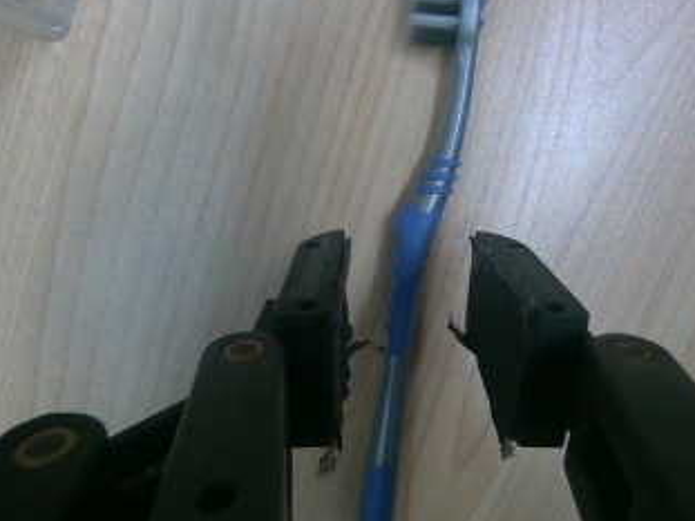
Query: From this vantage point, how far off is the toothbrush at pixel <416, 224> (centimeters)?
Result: 11.7 cm.
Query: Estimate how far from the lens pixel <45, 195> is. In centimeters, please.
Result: 13.3 cm.
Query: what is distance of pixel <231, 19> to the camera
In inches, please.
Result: 4.9 in.
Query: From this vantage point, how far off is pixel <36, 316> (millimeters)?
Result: 138 mm.
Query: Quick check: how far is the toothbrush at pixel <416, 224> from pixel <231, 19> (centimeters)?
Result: 7.0 cm.
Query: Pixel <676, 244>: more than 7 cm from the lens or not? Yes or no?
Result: Yes.
